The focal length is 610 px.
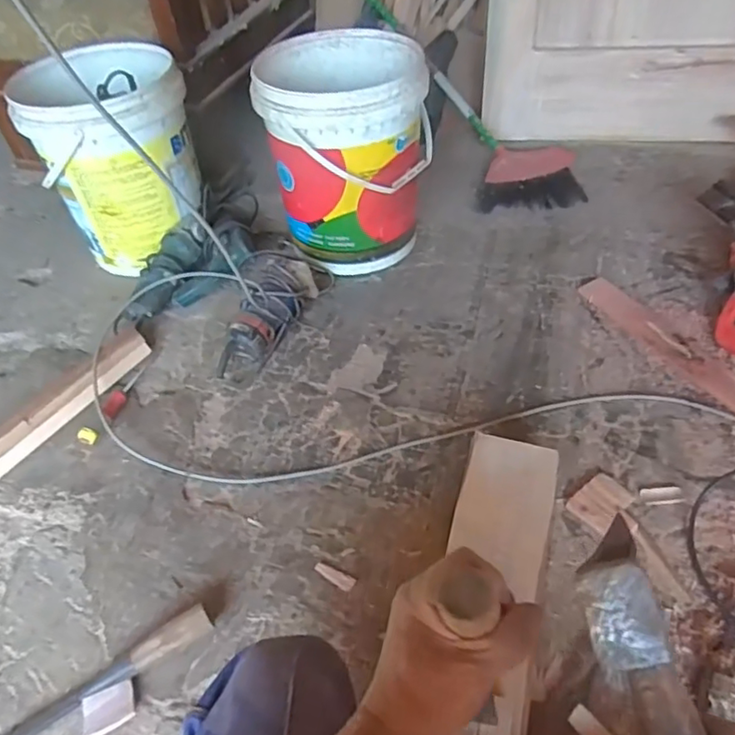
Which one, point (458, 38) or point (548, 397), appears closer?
point (548, 397)

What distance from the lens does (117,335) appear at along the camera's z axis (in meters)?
1.096

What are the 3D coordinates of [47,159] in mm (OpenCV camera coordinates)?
(-582, -378, 1100)

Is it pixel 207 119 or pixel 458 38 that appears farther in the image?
pixel 458 38

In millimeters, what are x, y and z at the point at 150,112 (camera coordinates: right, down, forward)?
(-380, -446, 1060)

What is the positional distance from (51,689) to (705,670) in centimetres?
74.8

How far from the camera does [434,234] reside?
4.245ft

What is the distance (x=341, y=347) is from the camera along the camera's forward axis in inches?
42.98

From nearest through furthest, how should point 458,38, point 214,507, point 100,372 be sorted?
1. point 214,507
2. point 100,372
3. point 458,38

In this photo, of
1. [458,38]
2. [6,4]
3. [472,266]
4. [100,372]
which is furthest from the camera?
[458,38]

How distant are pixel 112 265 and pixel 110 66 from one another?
1.259ft

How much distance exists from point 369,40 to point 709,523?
0.999 m

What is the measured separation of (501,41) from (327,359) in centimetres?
93.0

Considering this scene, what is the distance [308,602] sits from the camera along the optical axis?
765 mm

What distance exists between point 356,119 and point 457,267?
36.4cm

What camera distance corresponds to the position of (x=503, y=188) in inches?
54.51

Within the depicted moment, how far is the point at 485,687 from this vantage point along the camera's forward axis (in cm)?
35.9

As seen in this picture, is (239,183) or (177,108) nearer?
(177,108)

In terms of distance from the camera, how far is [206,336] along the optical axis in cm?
115.1

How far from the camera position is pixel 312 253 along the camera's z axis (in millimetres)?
1221

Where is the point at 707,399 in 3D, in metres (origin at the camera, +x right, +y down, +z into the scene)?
(0.525, 0.049, 0.934)

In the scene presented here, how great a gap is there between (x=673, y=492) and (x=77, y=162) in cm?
111.1

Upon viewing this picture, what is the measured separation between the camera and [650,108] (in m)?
1.445
